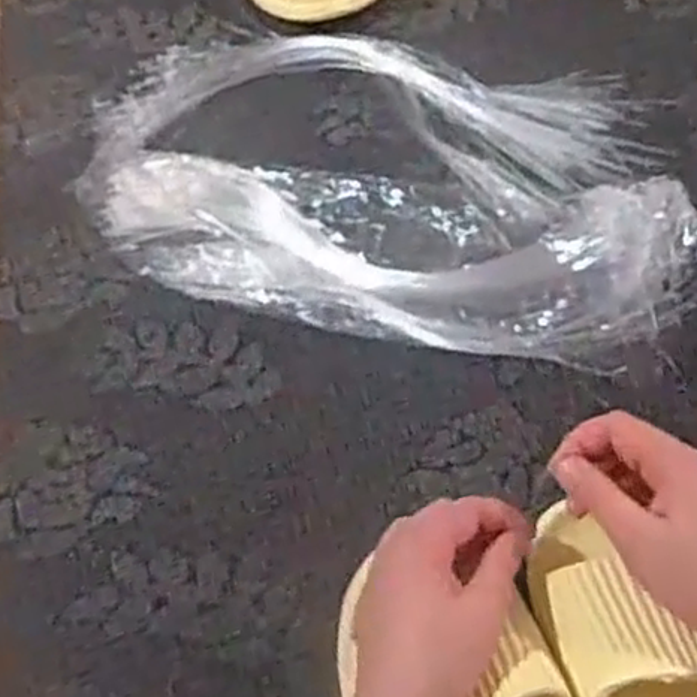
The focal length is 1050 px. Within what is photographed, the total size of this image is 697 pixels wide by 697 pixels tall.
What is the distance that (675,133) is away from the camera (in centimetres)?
74.4

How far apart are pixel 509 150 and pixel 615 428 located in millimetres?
306

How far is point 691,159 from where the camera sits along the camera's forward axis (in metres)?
0.72

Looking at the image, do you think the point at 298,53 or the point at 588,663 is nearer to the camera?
the point at 588,663

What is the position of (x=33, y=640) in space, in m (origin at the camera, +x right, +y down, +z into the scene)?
(-0.176, 0.166, 0.632)

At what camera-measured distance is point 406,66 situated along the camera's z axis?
83.9cm

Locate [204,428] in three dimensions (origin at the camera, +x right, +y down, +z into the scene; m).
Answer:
(-0.090, 0.051, 0.692)

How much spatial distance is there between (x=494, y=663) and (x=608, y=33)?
52.8 centimetres

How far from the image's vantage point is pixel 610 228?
68.0 centimetres

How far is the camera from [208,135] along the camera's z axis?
0.82 m

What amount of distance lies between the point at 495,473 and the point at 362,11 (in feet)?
1.46

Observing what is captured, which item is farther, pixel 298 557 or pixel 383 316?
pixel 383 316

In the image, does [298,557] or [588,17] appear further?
[588,17]

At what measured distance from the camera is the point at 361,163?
0.78 metres

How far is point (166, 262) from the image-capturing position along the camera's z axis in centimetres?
75.4

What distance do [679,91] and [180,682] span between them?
535 mm

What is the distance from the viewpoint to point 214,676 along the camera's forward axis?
0.60 metres

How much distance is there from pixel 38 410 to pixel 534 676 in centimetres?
38.2

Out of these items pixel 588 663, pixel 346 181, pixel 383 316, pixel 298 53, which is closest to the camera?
pixel 588 663

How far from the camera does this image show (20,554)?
2.175 feet

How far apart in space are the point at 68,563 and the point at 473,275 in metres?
0.31

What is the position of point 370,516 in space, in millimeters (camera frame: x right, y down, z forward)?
(14, 101, 640)

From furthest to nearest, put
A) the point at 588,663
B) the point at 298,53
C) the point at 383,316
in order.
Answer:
the point at 298,53
the point at 383,316
the point at 588,663
